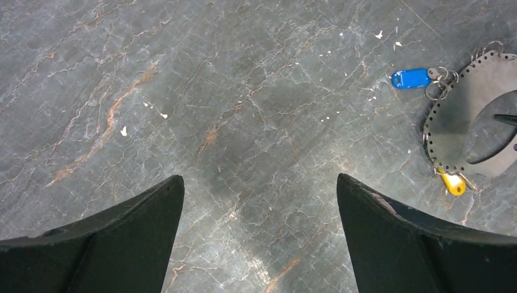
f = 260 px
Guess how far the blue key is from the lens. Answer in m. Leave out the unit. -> 0.31
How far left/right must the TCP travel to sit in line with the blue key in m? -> 0.18 to the right
